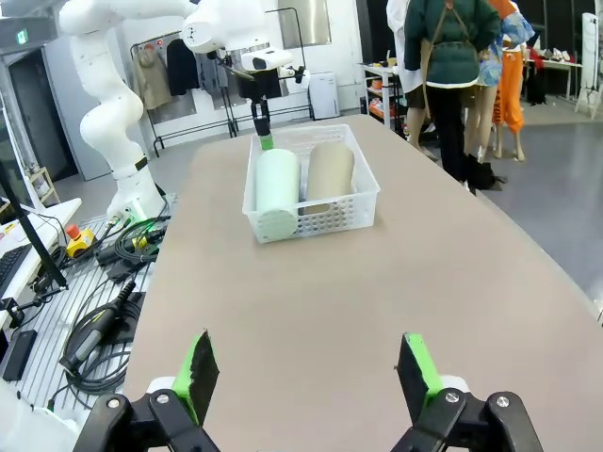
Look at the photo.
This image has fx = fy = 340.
Question: I need to know which of the mint cup at x=277, y=192 and the point at x=252, y=158 is farther from the camera.
a) the mint cup at x=277, y=192 b) the point at x=252, y=158
Answer: b

Question: What's the camera depth reading for the point at x=44, y=192?
a) 392.5 cm b) 275.3 cm
Answer: b

Question: Checking: how far is the basket at x=353, y=206 from my camera right now?
a) 52.0 cm b) 102.7 cm
Answer: a

Question: The point at x=529, y=373 and the point at x=159, y=141: which one is nearer to the camera?
a) the point at x=529, y=373 b) the point at x=159, y=141
Answer: a

Question: From where this photo was taken, how far away is the point at x=306, y=254?
a) 25.3 cm b) 52.4 cm c) 12.2 cm
Answer: b

Question: If you stretched a string from the mint cup at x=277, y=192 straight to the point at x=529, y=373, how long would it be?
a) 79.0 cm b) 23.2 cm c) 145.8 cm d) 42.8 cm
Answer: d

Question: Less than 80 cm between the lens and the point at x=184, y=283?
a) No b) Yes
Answer: b

